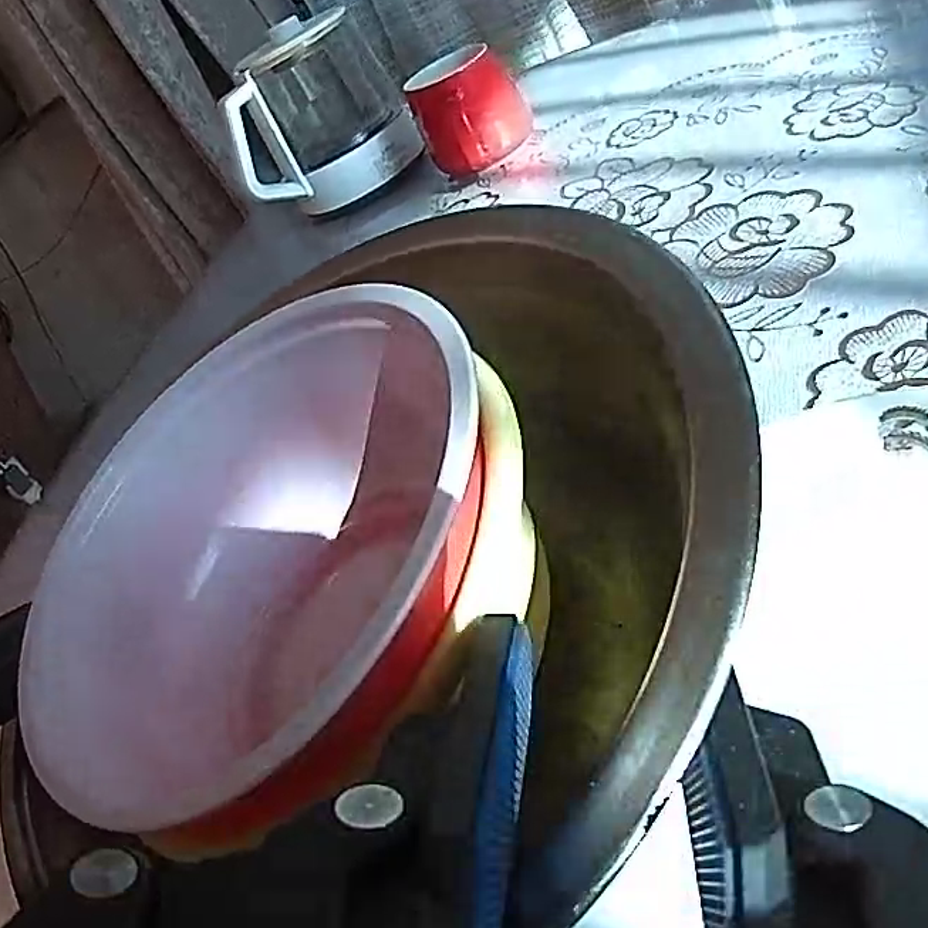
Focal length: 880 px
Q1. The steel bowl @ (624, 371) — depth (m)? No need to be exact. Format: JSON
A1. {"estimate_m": 0.14}

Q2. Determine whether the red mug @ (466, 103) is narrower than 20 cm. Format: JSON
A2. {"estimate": true}

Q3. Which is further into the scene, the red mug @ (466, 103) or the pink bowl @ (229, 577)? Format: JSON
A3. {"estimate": "red mug"}

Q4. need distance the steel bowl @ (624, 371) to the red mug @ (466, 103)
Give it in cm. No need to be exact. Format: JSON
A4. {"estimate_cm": 57}

